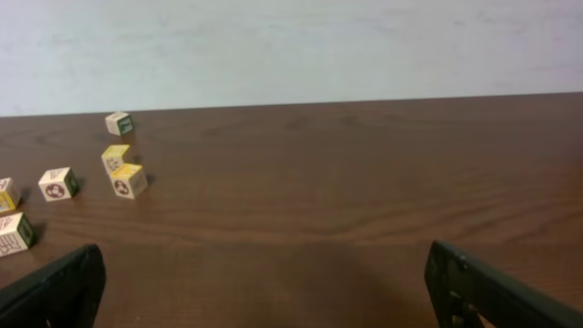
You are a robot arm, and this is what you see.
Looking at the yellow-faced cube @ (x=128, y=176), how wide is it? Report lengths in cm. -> 4.0 centimeters
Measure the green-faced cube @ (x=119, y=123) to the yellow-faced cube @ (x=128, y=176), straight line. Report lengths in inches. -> 7.0 inches
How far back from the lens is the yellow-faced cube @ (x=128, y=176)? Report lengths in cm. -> 39.1 centimeters
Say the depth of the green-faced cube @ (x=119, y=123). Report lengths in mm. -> 534 millimeters
